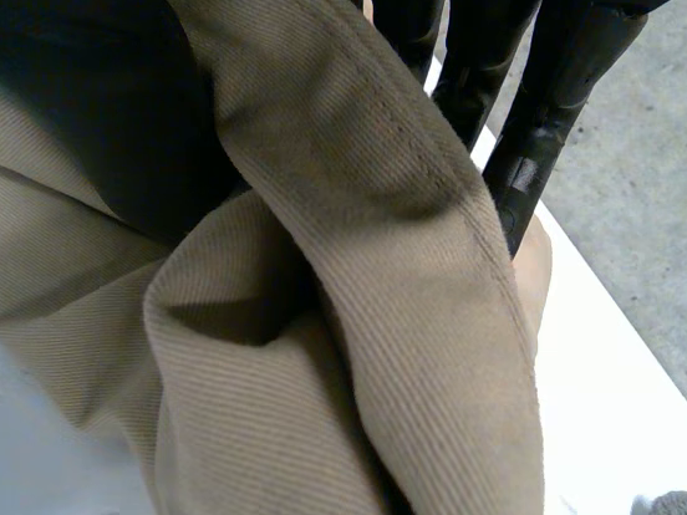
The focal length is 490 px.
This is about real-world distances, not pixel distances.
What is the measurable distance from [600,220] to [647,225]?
0.150ft

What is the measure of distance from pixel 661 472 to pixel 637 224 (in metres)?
0.28

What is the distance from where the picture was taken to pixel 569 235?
57.1 centimetres

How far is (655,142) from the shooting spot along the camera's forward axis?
51.3 centimetres

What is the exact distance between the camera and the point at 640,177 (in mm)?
525

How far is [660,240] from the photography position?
20.57 inches

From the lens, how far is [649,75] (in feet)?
1.67

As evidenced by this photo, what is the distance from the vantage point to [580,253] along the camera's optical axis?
567 millimetres

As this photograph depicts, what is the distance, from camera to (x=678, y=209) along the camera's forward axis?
51.0cm

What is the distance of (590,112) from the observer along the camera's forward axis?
0.54m

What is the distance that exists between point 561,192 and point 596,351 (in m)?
0.24

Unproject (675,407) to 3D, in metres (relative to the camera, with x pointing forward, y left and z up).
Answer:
(0.470, -0.318, -0.144)

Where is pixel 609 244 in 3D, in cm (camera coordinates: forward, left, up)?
(55.0, -29.6, 1.5)

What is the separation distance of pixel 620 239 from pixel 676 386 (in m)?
0.17

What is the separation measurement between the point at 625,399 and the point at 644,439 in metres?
0.03

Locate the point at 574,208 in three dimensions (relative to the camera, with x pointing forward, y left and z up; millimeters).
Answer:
(564, -264, 56)

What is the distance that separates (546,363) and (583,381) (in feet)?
0.16

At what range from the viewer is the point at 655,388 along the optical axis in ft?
1.50
